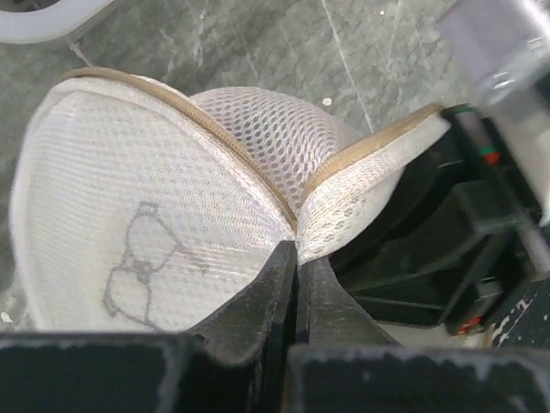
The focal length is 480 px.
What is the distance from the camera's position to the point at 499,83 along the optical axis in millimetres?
134

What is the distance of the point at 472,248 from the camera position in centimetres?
17.5

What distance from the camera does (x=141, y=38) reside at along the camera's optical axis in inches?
13.32

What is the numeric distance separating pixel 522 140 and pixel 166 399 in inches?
6.62

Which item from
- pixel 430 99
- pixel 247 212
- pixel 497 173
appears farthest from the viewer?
pixel 430 99

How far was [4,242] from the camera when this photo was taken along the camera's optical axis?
0.987 feet

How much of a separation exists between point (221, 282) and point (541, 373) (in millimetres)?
141

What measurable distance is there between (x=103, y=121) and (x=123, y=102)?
0.013 meters

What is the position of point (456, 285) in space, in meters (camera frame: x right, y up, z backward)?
(0.077, -0.034, -0.198)

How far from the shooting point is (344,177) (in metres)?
0.135

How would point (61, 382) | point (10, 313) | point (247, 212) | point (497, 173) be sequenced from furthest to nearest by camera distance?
1. point (10, 313)
2. point (497, 173)
3. point (247, 212)
4. point (61, 382)

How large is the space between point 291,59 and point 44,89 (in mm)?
169

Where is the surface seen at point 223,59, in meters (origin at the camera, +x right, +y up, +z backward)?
(-0.036, 0.107, -0.350)

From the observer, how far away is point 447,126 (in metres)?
0.181

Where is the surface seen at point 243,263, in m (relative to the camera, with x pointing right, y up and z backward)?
(-0.010, -0.019, -0.159)

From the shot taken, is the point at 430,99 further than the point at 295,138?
Yes

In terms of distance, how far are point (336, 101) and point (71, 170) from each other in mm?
224

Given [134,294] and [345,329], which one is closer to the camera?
[345,329]

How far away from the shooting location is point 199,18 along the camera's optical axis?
1.150 ft

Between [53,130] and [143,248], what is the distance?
5.9cm

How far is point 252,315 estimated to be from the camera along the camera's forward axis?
90 millimetres

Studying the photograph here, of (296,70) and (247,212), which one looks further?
(296,70)

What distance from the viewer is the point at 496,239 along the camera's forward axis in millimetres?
167
